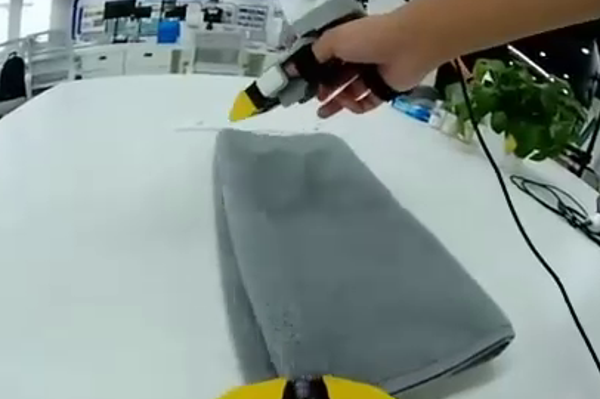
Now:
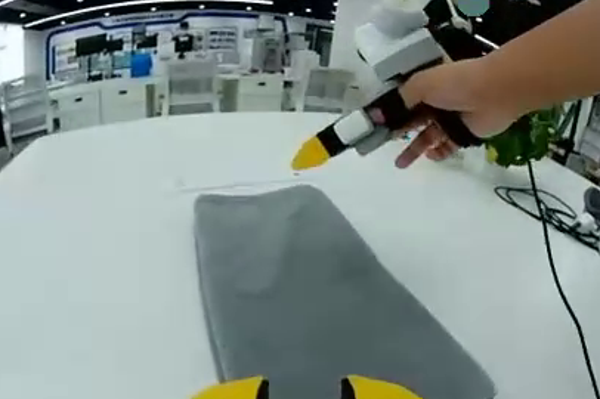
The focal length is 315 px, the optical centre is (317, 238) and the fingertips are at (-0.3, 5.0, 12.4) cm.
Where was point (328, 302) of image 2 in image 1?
[344, 225]
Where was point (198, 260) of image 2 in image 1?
[218, 184]
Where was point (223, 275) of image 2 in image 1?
[246, 194]
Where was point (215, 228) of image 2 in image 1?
[239, 154]
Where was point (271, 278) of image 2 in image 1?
[292, 201]
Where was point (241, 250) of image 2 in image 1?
[264, 175]
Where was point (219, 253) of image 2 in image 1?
[242, 175]
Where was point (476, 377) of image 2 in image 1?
[490, 312]
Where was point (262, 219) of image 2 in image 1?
[285, 152]
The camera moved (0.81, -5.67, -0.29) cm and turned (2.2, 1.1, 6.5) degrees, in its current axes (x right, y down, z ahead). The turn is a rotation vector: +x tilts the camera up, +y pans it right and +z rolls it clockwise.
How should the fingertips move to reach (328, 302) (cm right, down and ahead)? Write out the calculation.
Match in image 1: (344, 225)
Lens distortion: small
Without the rotation = (344, 225) rotated by (-2.2, -1.1, -6.5) degrees = (337, 234)
Parallax in y = 234 - 302 = -68 px
Pixels from centre = 234 - 238 = -4 px
Depth = (focal length · move down - pixels from centre · move ahead) / parallax = (315 · (-5.67) - (-4) · (-0.29)) / (-68) = (-1786.05 - 1.16) / (-68) = -1787.21 / (-68) = 26.3 cm
Right of the camera = (x - centre x) · depth / focal length = (328 - 317) · 26.3 / 315 = 0.9 cm
Down from the camera = (y - centre y) · depth / focal length = (302 - 238) · 26.3 / 315 = 5.3 cm
From the fingertips = (right, down, depth) - fingertips = (0.9, 5.3, 26.3) - (-0.3, 5.0, 12.4) = (1.2, 0.3, 13.9) cm
Is that point where the fingertips would close? no
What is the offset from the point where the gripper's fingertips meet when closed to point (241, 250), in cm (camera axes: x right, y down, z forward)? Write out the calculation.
Match in image 1: (264, 175)
Lens distortion: small
Without the rotation = (264, 175) rotated by (-2.2, -1.1, -6.5) degrees = (252, 194)
Parallax in y = 194 - 250 = -56 px
Pixels from centre = 194 - 238 = -44 px
Depth = (focal length · move down - pixels from centre · move ahead) / parallax = (315 · (-5.67) - (-44) · (-0.29)) / (-56) = (-1786.05 - 12.76) / (-56) = -1798.81 / (-56) = 32.1 cm
Right of the camera ≈ -7.9 cm
Down from the camera ≈ 1.3 cm
From the fingertips = (right, down, depth) - fingertips = (-7.9, 1.3, 32.1) - (-0.3, 5.0, 12.4) = (-7.6, -3.7, 19.7) cm
Is that point where the fingertips would close? no
